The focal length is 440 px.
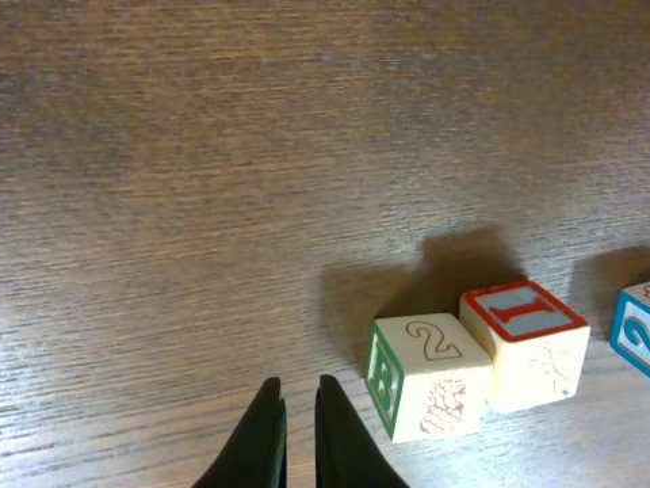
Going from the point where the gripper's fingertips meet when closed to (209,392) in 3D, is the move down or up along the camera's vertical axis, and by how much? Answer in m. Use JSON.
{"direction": "down", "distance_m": 0.020}

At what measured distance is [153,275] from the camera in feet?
0.43

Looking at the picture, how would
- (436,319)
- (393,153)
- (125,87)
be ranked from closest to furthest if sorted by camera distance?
(125,87) < (393,153) < (436,319)

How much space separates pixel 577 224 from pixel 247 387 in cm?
13.4

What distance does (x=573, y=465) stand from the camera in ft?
0.76

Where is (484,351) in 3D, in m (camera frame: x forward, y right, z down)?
(0.145, 0.051, 0.035)

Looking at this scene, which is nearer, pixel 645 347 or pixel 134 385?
pixel 134 385

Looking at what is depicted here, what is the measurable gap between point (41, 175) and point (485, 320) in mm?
139

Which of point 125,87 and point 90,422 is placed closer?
point 125,87

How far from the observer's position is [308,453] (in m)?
0.18

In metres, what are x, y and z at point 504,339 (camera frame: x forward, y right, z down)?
(0.139, 0.055, 0.030)

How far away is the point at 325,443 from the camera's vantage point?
0.234ft

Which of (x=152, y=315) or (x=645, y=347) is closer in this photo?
(x=152, y=315)

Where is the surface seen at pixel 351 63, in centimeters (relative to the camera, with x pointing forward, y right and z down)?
(12.1, 0.7, -4.9)

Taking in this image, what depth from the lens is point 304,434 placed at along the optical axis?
0.18m

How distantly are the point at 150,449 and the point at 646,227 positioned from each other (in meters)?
0.21

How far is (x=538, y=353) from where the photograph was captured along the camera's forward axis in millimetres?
140

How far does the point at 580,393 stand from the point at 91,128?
225 millimetres

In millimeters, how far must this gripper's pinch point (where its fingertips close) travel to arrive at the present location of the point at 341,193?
65

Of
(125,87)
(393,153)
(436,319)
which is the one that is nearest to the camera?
(125,87)

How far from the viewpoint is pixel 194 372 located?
5.94 inches

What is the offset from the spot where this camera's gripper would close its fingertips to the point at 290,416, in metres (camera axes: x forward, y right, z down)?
(0.075, -0.008, 0.033)

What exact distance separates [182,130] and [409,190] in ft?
0.23

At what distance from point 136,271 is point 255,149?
5.2 centimetres

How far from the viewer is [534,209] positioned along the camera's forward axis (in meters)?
0.16

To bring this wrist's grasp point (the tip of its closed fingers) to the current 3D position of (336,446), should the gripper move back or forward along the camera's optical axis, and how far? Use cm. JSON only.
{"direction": "back", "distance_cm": 2.9}

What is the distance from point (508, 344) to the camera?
13.7cm
